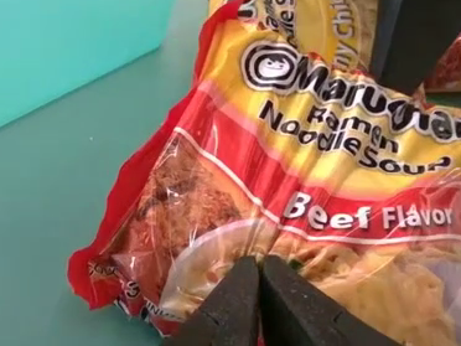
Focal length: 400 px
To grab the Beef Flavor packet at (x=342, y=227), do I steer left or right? Right
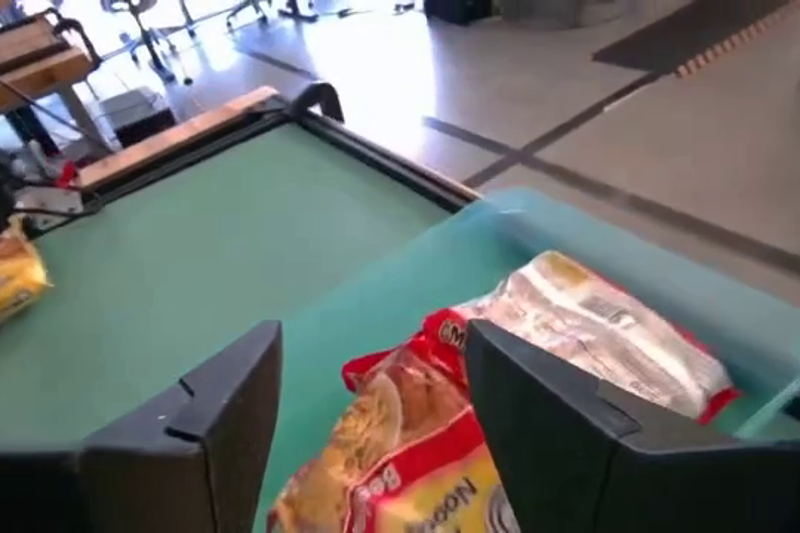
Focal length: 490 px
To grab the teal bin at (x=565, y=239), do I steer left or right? Right
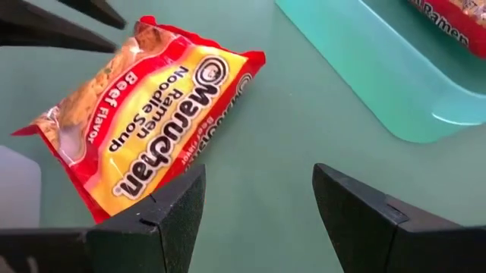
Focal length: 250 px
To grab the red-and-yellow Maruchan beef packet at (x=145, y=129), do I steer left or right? Left
